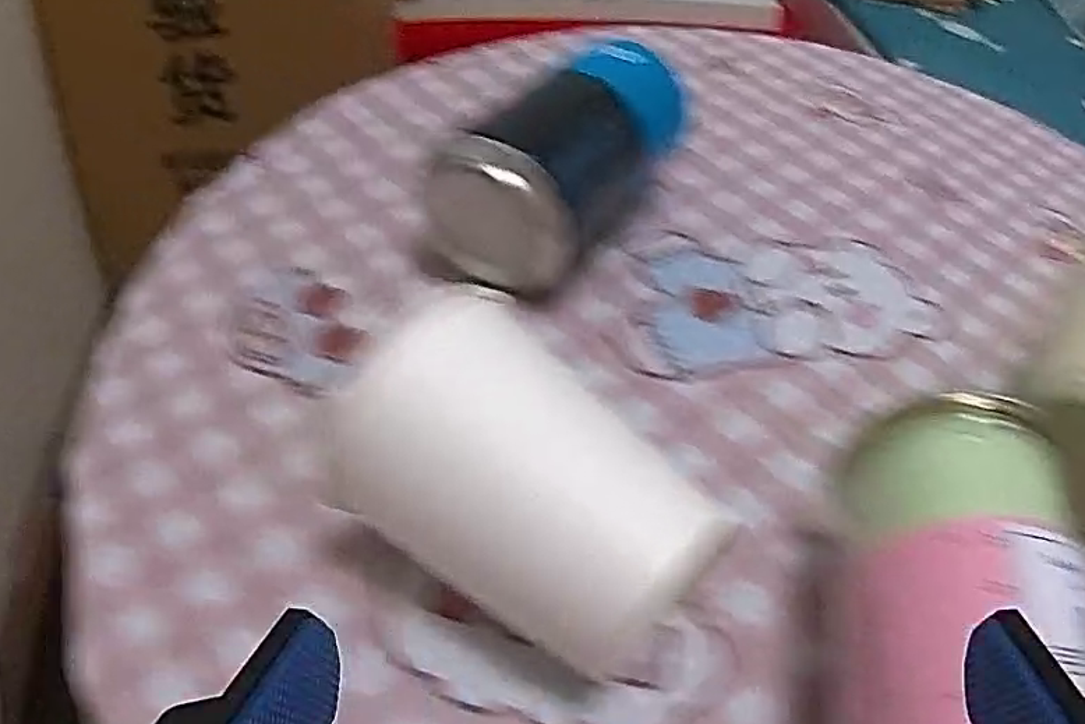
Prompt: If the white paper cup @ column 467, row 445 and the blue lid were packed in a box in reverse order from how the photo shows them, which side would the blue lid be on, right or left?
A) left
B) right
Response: A) left

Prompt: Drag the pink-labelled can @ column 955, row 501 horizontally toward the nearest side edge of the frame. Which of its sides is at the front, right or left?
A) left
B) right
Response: B) right

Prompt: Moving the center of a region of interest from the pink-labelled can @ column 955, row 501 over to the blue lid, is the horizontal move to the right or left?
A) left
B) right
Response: A) left

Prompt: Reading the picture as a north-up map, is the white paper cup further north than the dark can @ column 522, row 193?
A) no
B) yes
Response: A) no

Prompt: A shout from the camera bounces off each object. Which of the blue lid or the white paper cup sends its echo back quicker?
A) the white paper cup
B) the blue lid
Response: A) the white paper cup

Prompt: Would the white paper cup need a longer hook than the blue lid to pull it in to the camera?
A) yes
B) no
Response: B) no

